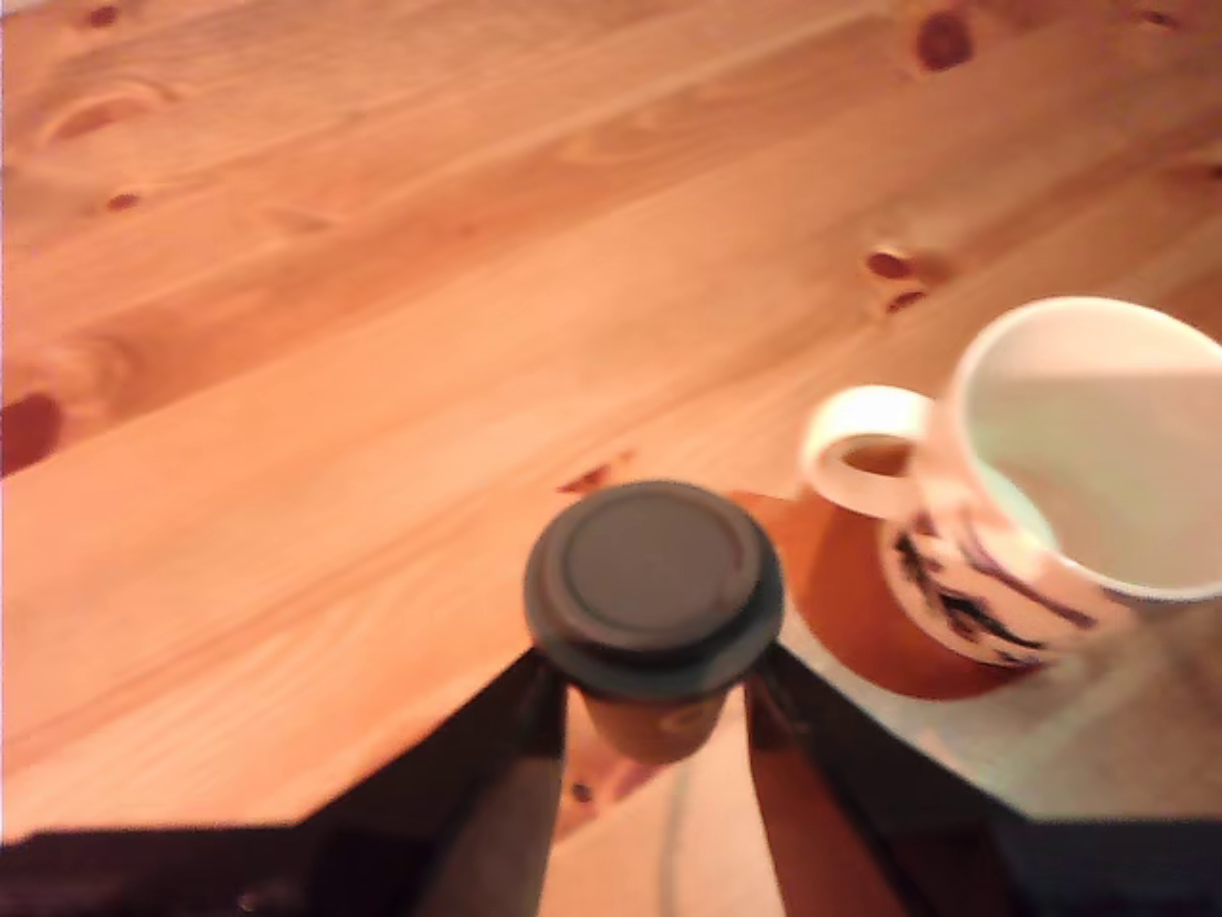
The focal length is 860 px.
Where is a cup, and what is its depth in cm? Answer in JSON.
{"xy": [1051, 516], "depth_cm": 26.1}
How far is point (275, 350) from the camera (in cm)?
29.8
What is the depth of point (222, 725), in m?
0.242
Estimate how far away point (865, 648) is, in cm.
25.9
